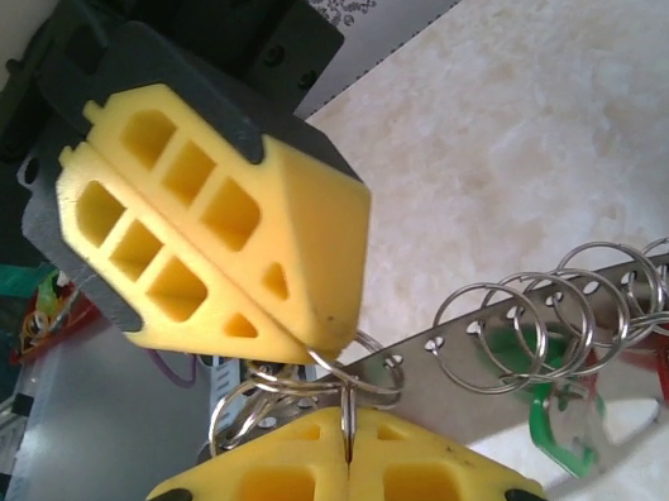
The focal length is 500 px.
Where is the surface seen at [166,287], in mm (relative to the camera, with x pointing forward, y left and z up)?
(99, 33, -7)

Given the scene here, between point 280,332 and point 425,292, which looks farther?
point 425,292

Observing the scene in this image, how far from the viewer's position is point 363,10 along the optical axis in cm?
63.2

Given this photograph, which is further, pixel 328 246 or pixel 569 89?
pixel 569 89

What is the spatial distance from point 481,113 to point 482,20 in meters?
0.143

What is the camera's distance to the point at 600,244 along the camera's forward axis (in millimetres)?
306

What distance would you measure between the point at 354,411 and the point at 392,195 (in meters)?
0.405

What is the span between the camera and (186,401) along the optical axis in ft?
1.702

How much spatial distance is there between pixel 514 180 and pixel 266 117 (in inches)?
13.39

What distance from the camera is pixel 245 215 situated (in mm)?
96

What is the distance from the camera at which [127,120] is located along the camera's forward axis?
0.096m

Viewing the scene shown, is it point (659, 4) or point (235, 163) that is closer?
point (235, 163)

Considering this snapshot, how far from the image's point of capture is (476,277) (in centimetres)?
37.5

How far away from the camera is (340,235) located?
99 mm

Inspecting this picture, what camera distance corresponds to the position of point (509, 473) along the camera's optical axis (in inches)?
2.60

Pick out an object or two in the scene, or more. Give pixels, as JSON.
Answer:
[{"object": "linked small ring", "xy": [349, 404]}, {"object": "keyring", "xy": [473, 362]}]

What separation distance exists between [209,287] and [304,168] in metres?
0.028

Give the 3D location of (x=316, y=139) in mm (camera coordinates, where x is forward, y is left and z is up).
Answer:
(116, 4, 26)
